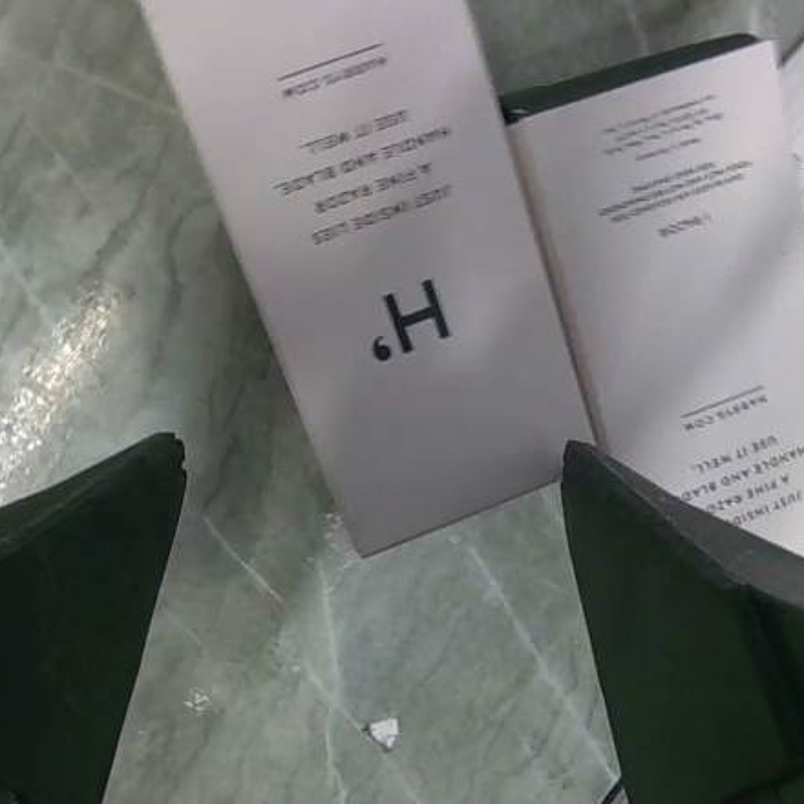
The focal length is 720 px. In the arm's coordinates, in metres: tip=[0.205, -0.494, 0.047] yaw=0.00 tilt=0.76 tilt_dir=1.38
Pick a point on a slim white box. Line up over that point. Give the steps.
Slim white box: pixel (318, 46)
Spot straight below the gripper: (371, 455)
Gap right in the picture ≈ -0.012 m
Gap up in the picture ≈ 0.078 m
Picture right, in the arm's axes = (cos(yaw), sin(yaw)) = (cos(0.00), sin(0.00)) = (1.000, 0.000)
Picture up, in the arm's axes = (-sin(yaw), cos(yaw)) = (0.000, 1.000)
Move = gap right · picture right + gap up · picture up = -0.012 · (1.000, 0.000) + 0.078 · (0.000, 1.000) = (-0.012, 0.078) m
Goal = tip + move = (0.205, -0.494) + (-0.012, 0.078) = (0.193, -0.416) m
Distance to move = √((-0.012)² + 0.078²) = 0.079 m
Lined up already (within 0.02 m)? 0.079 ≥ 0.02, so no
